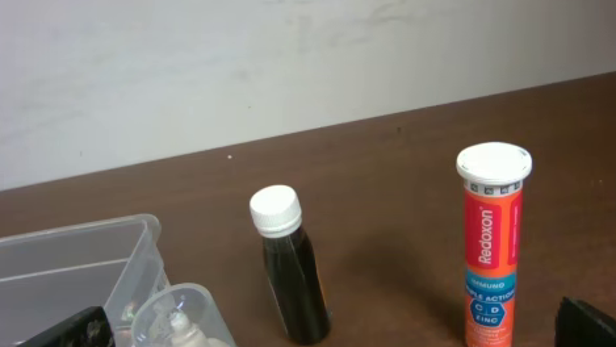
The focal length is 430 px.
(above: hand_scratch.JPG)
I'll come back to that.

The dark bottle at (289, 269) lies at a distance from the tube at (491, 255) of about 11.9 centimetres.
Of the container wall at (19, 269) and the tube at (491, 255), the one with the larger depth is the container wall.
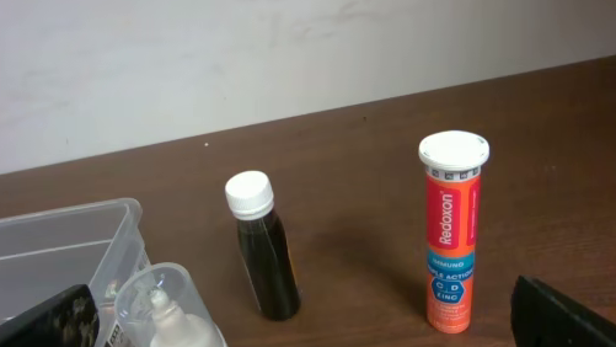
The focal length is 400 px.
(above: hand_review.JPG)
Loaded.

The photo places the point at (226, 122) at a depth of 66.5 centimetres.
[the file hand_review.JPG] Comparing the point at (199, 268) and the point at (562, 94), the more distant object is the point at (562, 94).
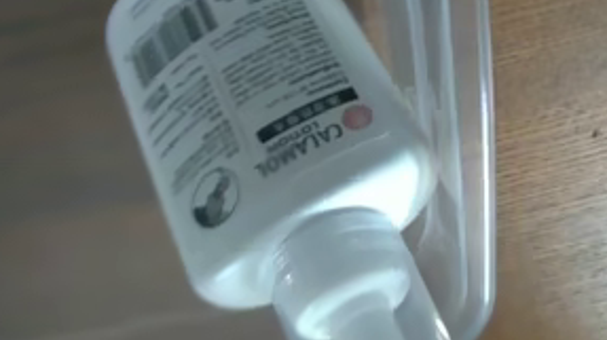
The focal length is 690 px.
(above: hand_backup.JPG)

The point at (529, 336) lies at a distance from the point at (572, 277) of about 3.1 centimetres.
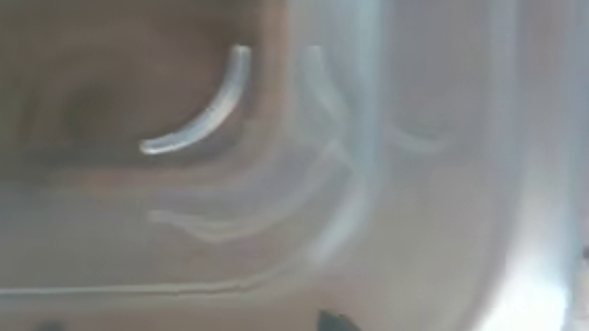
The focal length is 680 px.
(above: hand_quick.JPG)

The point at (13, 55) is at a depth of 14.1 centimetres.
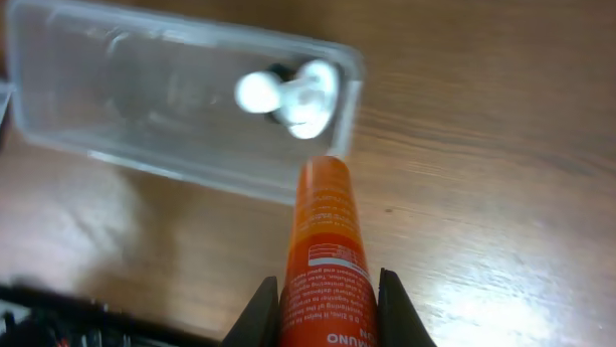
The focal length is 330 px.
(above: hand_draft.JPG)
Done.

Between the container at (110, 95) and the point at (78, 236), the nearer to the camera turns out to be the container at (110, 95).
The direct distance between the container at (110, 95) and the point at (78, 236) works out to 21.3 centimetres.
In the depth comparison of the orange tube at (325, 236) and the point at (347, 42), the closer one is the orange tube at (325, 236).
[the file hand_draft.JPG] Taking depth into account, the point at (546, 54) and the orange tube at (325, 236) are 32.7 centimetres apart.
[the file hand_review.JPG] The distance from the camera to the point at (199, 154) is 57.5 centimetres.
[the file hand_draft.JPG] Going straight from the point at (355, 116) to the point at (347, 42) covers 7.5 centimetres.
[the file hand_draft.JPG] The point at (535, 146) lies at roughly 32.2 centimetres from the camera.
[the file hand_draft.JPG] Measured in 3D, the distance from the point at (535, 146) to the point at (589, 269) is 14.7 centimetres.
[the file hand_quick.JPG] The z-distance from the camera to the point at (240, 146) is 15.1 centimetres.
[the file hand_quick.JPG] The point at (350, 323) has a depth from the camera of 16.4 centimetres.
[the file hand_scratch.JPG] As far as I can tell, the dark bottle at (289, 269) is 26.9 centimetres from the camera.
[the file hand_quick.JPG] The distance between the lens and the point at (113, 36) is 14.3 centimetres.
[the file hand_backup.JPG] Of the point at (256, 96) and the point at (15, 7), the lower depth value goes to the point at (256, 96).
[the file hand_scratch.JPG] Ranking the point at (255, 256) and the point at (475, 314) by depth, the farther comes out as the point at (255, 256).
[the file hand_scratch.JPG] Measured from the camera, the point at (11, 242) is 28.3 centimetres away.
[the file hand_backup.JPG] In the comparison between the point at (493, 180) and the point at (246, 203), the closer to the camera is the point at (246, 203).
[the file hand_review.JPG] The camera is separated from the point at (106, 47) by 57.9 centimetres.
